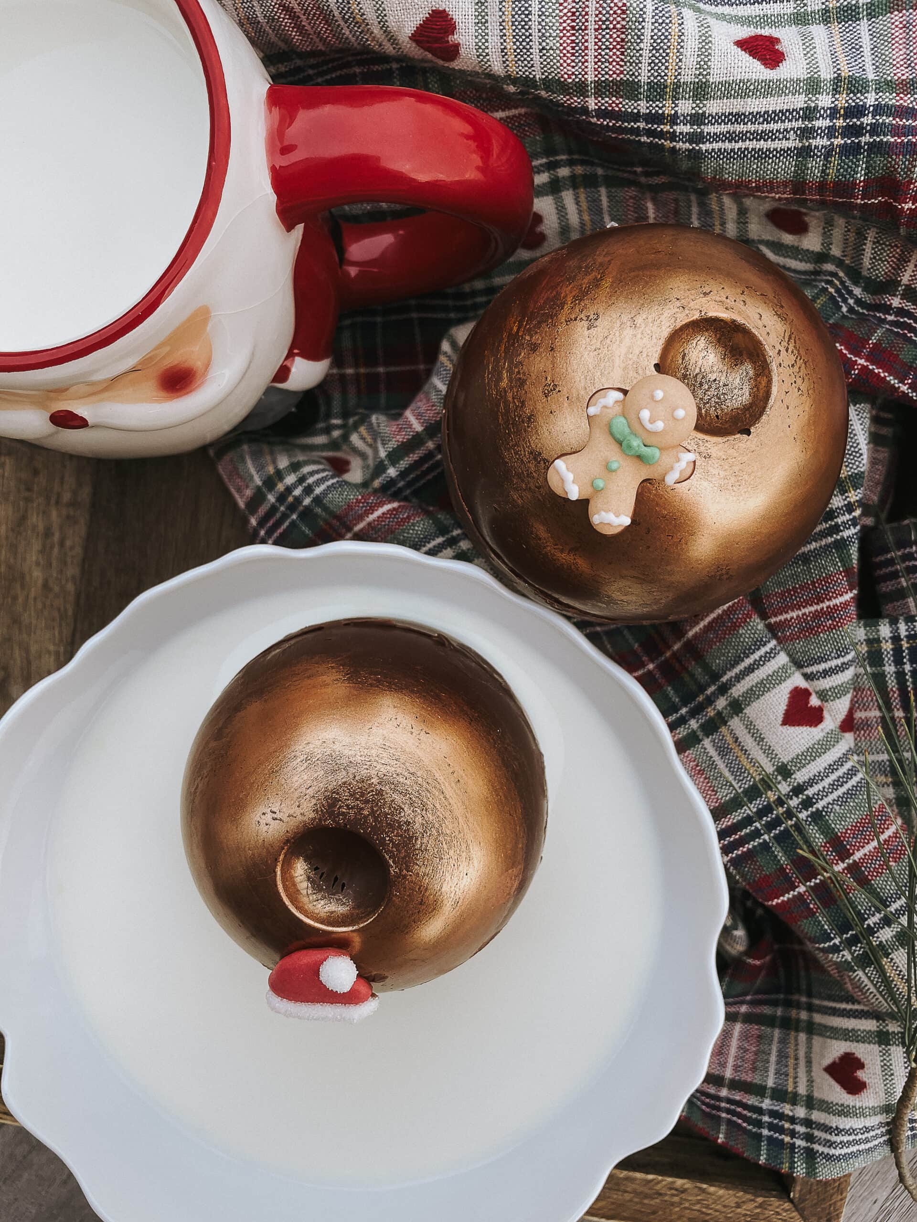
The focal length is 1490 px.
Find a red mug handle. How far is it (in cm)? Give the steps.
Location: (389, 171)
Edge pixels: (279, 215), (531, 169)
Size in the image = sqrt((531 - 279)^2 + (215 - 169)^2) = 256 px
Physical size ≈ 4.2 cm
Depth = focal length * physical size / size in the image = 1490 * 4.2 / 256 = 24.4 cm
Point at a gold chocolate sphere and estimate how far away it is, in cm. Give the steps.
Location: (608, 456)
Edge pixels: (483, 548), (810, 302)
Size in the image = sqrt((810 - 483)^2 + (548 - 302)^2) = 409 px
Physical size ≈ 6.5 cm
Depth = focal length * physical size / size in the image = 1490 * 6.5 / 409 = 23.7 cm
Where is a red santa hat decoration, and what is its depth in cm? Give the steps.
Location: (321, 987)
Edge pixels: (269, 979), (378, 998)
Size in the image = sqrt((378 - 269)^2 + (998 - 979)^2) = 111 px
Physical size ≈ 1.8 cm
Depth = focal length * physical size / size in the image = 1490 * 1.8 / 111 = 24.2 cm
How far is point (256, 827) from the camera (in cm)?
24.2
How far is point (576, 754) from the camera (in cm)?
29.5
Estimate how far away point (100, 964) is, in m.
0.295
